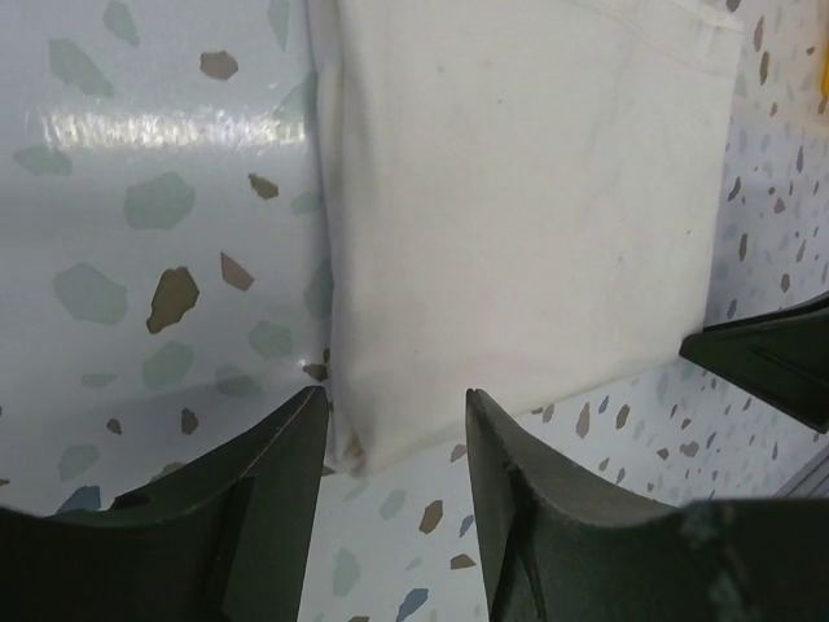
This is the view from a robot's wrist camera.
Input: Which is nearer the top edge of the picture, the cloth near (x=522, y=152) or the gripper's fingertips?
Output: the cloth near (x=522, y=152)
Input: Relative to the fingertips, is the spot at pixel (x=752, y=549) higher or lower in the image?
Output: lower
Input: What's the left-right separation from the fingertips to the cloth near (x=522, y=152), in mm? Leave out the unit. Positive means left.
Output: -52
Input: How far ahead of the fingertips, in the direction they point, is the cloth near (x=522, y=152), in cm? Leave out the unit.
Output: 11.6
